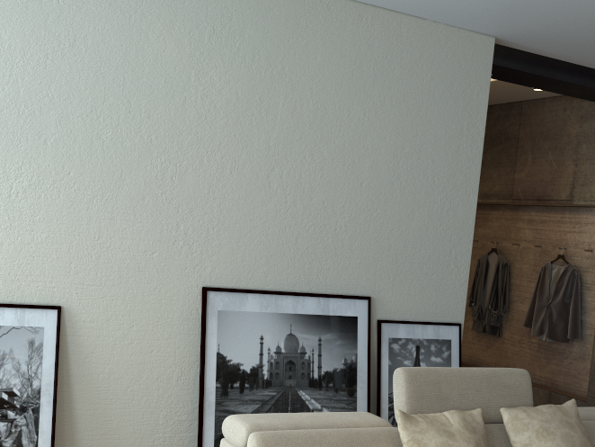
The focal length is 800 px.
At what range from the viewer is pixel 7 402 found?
13.5 ft

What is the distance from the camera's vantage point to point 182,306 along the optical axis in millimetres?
4641

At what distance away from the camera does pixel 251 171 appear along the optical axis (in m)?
4.82

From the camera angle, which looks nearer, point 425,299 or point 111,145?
point 111,145

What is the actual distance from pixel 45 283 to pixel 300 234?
1579 millimetres

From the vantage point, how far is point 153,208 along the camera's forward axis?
454cm

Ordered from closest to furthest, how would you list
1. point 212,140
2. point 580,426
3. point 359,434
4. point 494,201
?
point 359,434 < point 580,426 < point 212,140 < point 494,201

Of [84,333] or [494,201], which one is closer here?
[84,333]

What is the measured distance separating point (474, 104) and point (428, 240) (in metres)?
1.00

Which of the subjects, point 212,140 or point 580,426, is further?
point 212,140

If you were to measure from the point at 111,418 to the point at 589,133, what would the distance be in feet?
16.0

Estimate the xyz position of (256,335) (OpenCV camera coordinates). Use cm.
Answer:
(-25, 68, 480)

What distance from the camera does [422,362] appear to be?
540cm

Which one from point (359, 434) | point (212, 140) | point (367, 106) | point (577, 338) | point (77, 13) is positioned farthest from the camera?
point (577, 338)

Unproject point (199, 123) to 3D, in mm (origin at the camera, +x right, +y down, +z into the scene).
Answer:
(-567, -577, 4653)

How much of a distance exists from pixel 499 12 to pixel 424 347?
2.22 meters

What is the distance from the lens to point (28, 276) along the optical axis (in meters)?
4.23

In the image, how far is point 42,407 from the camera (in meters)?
4.18

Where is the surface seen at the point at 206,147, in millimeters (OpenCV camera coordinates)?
(-533, -445, 4676)

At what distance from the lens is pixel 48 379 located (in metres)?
4.22

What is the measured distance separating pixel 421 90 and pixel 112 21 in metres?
2.09

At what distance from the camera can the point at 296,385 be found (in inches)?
192

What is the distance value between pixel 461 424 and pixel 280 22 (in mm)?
2633
